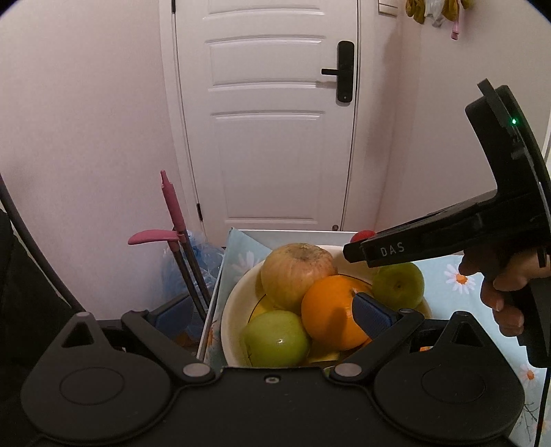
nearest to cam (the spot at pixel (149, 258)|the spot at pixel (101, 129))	The spot at pixel (101, 129)
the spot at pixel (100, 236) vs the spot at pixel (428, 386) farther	The spot at pixel (100, 236)
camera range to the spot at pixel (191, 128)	1066 millimetres
